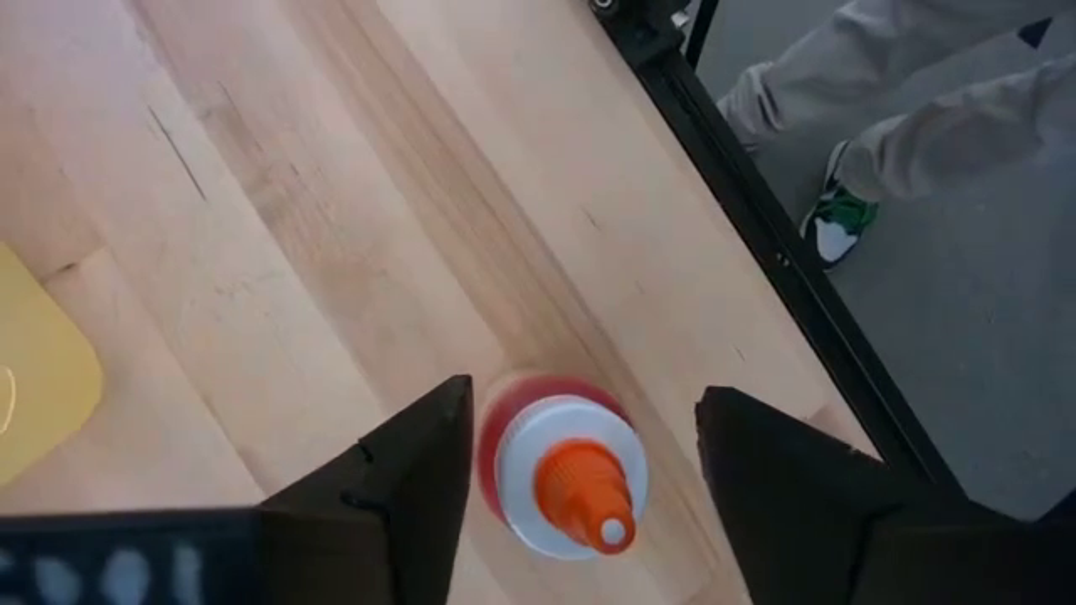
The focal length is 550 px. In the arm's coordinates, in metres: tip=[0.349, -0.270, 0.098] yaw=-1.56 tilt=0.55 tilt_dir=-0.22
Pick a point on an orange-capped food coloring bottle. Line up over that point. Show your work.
Orange-capped food coloring bottle: at (564, 479)
Spot straight below the gripper: (593, 402)
Offset right in the image: about -0.010 m
Offset up in the image: about -0.012 m
Image right, in the arm's axes = (cos(yaw), sin(yaw)) = (cos(-1.56), sin(-1.56)) = (0.011, -1.000)
Image up, in the arm's axes = (-sin(yaw), cos(yaw)) = (1.000, 0.011)
Move = offset right * image right + offset up * image up = -0.010 * (0.011, -1.000) + (-0.012) * (1.000, 0.011) = (-0.012, 0.010) m
Goal = tip + move = (0.349, -0.270) + (-0.012, 0.010) = (0.337, -0.260) m
Length of the move = sqrt((-0.012)^2 + 0.010^2) = 0.016 m
Lined up already (within 0.02 m)? 0.016 < 0.02, so yes
